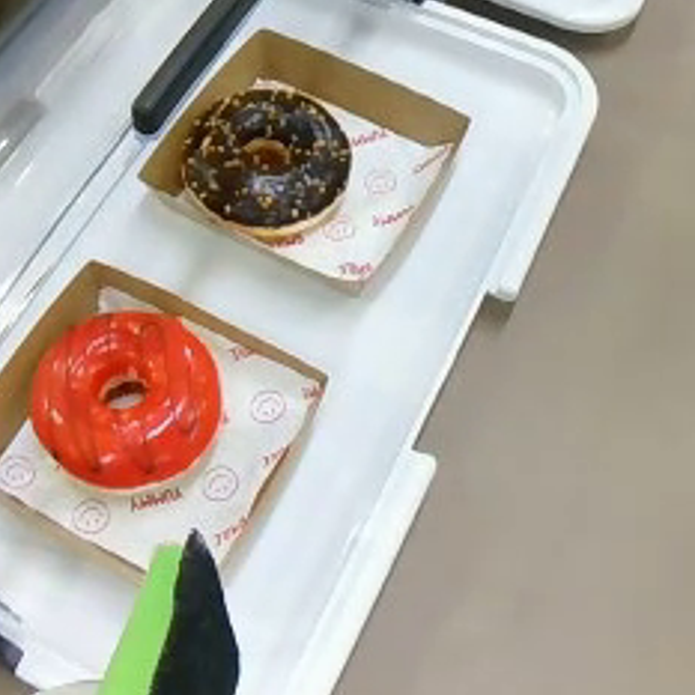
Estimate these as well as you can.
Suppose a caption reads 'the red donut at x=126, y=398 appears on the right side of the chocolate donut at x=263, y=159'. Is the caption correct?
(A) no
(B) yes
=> (A) no
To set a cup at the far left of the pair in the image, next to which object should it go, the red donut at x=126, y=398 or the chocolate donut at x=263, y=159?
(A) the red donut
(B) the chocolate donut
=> (A) the red donut
